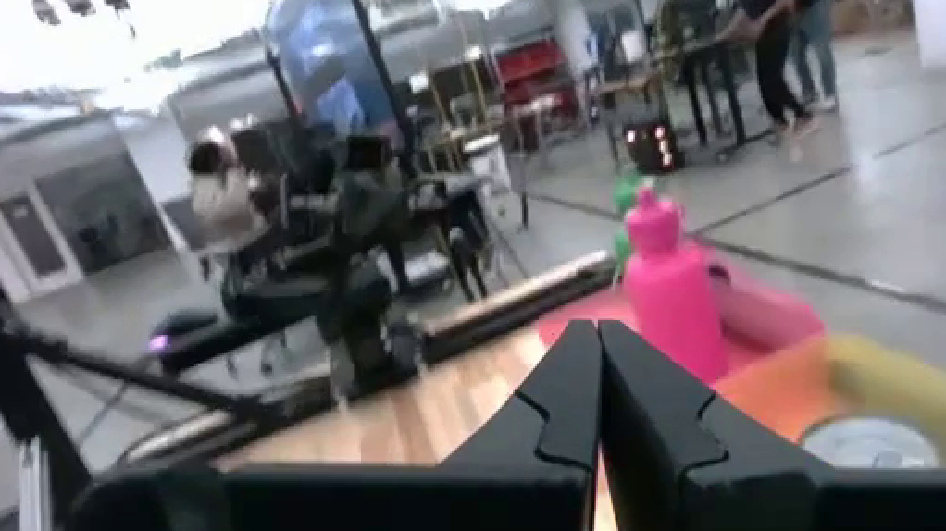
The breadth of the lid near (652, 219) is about 0.05 m.
